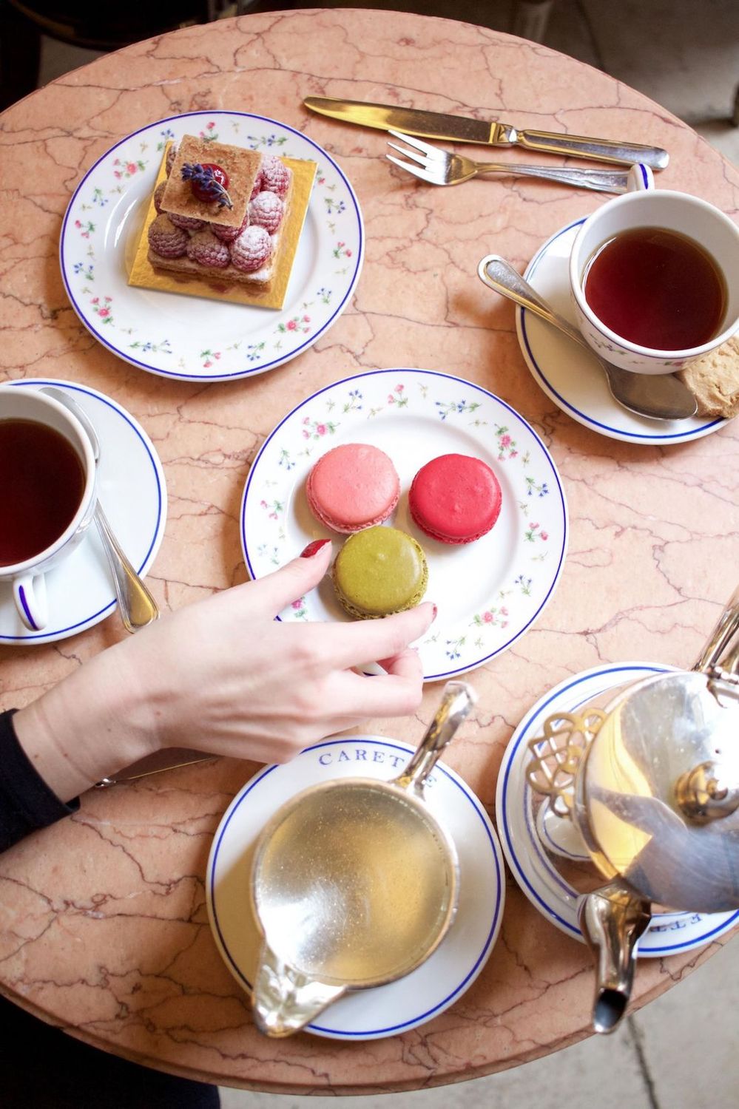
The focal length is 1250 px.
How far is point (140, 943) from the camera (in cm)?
61.6
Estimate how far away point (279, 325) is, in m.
0.696
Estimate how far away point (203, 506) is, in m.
0.680
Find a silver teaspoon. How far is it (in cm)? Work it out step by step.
Position in the image: (117, 558)
Opposite edges: (62, 389), (142, 627)
Size in pixels = √((142 − 62)² + (627 − 389)²) = 251 px
Real size ≈ 13.0 cm
Depth = focal length × real size / size in pixels = 1250 × 13.0 / 251 = 64.7 cm
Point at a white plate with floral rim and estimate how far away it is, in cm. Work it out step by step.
Position in the image: (412, 439)
Opposite edges: (279, 426), (556, 581)
Size in pixels = √((556 − 279)² + (581 − 426)²) = 317 px
Real size ≈ 17.0 cm
Depth = focal length × real size / size in pixels = 1250 × 17.0 / 317 = 67.0 cm
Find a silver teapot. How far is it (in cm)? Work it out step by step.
Position in the image: (650, 804)
Opposite edges: (601, 1031), (737, 591)
Size in pixels = √((737 − 601)² + (1031 − 591)²) = 461 px
Real size ≈ 20.0 cm
Depth = focal length × real size / size in pixels = 1250 × 20.0 / 461 = 54.2 cm
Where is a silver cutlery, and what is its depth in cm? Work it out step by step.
Position in the image: (483, 130)
Opposite edges: (306, 103), (666, 160)
Size in pixels = √((666 − 306)² + (160 − 103)²) = 364 px
Real size ≈ 21.3 cm
Depth = focal length × real size / size in pixels = 1250 × 21.3 / 364 = 73.1 cm
